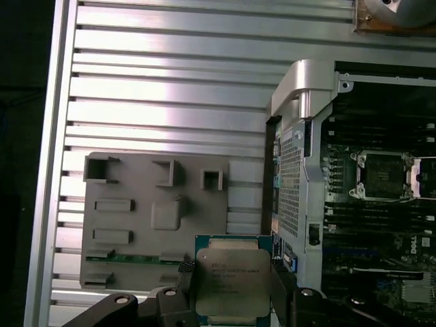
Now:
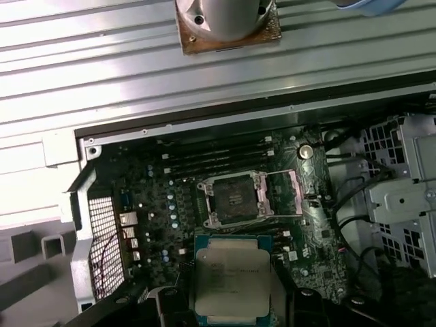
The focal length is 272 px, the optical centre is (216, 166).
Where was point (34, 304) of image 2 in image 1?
[166, 232]
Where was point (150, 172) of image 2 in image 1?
hidden
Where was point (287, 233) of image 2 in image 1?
[432, 218]
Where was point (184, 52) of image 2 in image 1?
[357, 28]
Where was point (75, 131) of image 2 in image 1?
[335, 62]
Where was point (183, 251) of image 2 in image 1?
[330, 211]
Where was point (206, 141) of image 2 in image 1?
[367, 115]
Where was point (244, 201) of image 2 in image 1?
[392, 179]
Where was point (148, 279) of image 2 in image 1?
hidden
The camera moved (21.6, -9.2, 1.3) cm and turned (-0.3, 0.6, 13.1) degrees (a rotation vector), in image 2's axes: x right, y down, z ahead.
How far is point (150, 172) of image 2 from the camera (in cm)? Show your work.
Match in image 1: hidden, so can't triangulate
Estimated depth ≈ 38.8 cm
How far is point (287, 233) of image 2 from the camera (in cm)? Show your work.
Match in image 1: (432, 218)
Lens distortion: small
With the camera's turn undone = (432, 218) rotated by (0.3, -0.6, -13.1) degrees = (433, 167)
Parallax in x = 433 - 287 = 146 px
Pixels from centre = 433 - 216 = 217 px
Depth = (focal length × move right - pixels from centre × move ahead) / parallax = (272 × 21.6 - 217 × 1.3) / 146 = (5875.2 - 282.1) / 146 = 5593.1 / 146 = 38.3 cm
